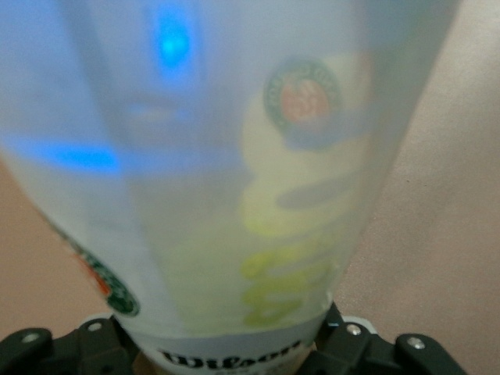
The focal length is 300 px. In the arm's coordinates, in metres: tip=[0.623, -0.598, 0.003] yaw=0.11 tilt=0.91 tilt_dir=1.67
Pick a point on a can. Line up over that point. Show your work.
Can: pixel (233, 195)
Where the gripper would land: (233, 305)
Gap right in the image ≈ 0.005 m
Gap up in the image ≈ -0.011 m, after correcting for the viewing angle (in raw pixels, the point is above the landing spot)
Image right, in the arm's axes = (cos(yaw), sin(yaw)) = (cos(0.11), sin(0.11)) = (0.994, 0.110)
Image up, in the arm's axes = (-sin(yaw), cos(yaw)) = (-0.110, 0.994)
Move = gap right × image right + gap up × image up = 0.005 × (0.994, 0.110) + (-0.011) × (-0.110, 0.994) = (0.006, -0.010) m
Goal = tip + move = (0.623, -0.598) + (0.006, -0.010) = (0.629, -0.608) m
Length of the move = √(0.006² + (-0.010)²) = 0.012 m
Lined up to begin with (within 0.02 m)? 0.012 < 0.02, so yes
